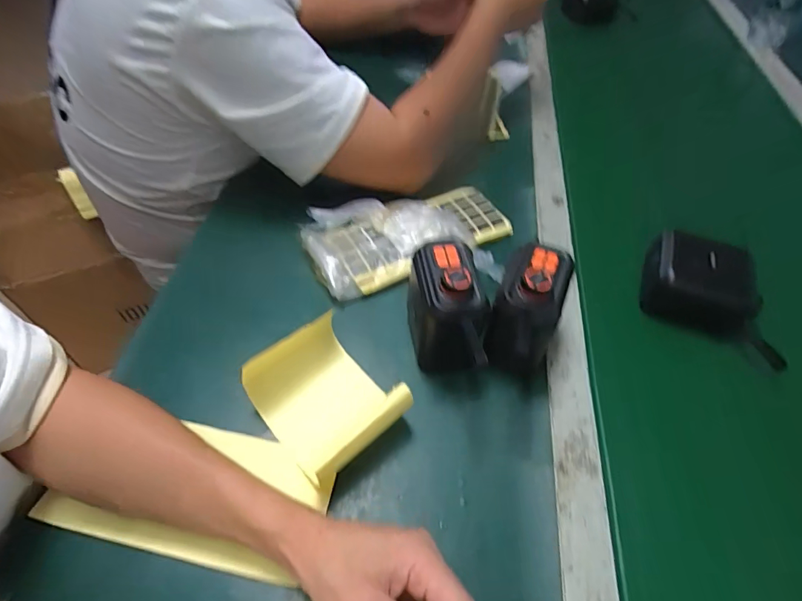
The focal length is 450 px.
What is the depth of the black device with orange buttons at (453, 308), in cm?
40.2
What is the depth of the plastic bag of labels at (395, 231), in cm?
51.5
